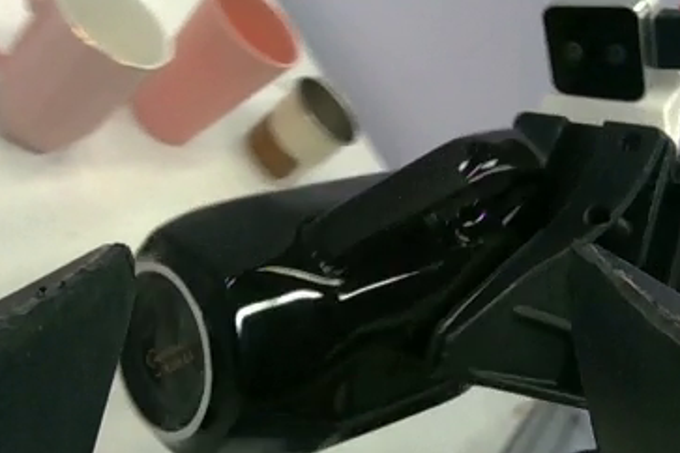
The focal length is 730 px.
If the image is split into two equal columns numbered 0 and 1 from the left, which holds the beige cup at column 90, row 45, column 0 or column 1? Format: JSON
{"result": "column 0"}
Which side of the beige cup would I tap, right or left as seen in the image, to move it farther from the pink mug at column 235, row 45? Format: JSON
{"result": "right"}
For the shortest reach from an image edge to the pink mug, should the arm enter from the left or right edge? Format: JSON
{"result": "left"}
